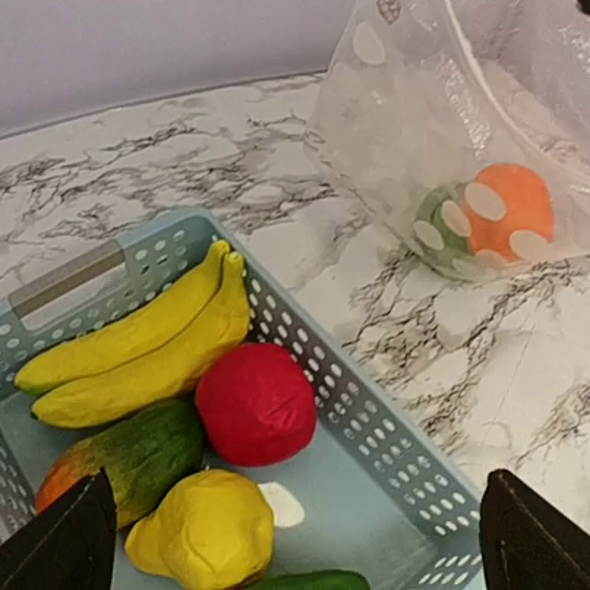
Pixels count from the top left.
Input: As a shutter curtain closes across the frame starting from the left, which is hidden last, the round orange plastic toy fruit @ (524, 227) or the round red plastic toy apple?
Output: the round orange plastic toy fruit
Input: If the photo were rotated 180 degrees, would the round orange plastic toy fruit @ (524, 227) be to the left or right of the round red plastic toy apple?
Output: left
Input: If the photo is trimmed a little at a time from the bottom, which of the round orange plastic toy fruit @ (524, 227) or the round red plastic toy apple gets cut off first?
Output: the round red plastic toy apple
